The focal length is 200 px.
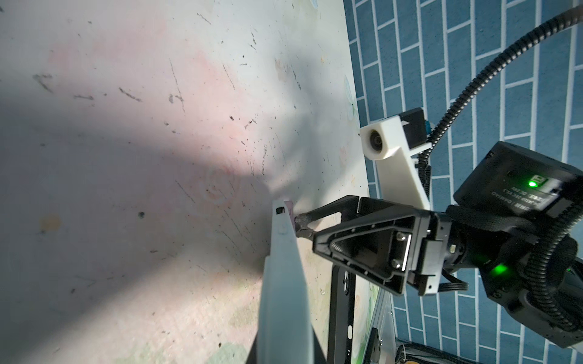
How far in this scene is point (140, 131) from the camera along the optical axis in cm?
11.2

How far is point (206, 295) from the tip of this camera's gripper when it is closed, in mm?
69

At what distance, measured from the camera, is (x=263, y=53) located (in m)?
0.203

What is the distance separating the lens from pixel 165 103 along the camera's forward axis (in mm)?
124

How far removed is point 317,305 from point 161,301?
204mm

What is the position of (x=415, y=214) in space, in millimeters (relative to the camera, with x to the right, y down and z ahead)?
(95, 11, 146)

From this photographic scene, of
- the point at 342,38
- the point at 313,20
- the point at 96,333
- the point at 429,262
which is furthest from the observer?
the point at 342,38

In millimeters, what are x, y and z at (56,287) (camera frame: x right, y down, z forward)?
(-94, 34, 85)

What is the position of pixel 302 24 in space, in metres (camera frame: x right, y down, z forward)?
(0.025, -0.219, 0.274)

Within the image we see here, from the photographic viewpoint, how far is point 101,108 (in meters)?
0.100

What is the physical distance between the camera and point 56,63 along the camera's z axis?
0.089 m

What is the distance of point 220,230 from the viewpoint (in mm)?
151

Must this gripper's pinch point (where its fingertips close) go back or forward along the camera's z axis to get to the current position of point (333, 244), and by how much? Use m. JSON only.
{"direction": "forward", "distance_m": 0.062}

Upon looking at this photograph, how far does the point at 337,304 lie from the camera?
11.72 inches

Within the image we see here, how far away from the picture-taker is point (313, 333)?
0.079m

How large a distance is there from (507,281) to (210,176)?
0.256m

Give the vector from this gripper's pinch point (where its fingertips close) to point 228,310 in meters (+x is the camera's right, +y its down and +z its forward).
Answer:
(-0.040, 0.026, 0.058)

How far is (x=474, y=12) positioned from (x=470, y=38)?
37mm

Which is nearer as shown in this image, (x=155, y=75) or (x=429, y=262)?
(x=155, y=75)

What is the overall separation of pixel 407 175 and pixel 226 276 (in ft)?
0.527

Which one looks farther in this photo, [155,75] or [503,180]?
[503,180]

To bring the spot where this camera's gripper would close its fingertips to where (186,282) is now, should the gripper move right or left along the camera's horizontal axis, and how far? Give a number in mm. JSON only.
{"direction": "left", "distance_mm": 60}

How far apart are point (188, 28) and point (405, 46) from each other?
1.652ft

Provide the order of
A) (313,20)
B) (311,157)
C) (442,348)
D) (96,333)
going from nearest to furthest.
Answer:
(96,333), (311,157), (313,20), (442,348)

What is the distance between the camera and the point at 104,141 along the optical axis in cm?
10.0

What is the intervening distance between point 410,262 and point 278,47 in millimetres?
235

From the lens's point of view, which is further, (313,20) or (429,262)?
(313,20)
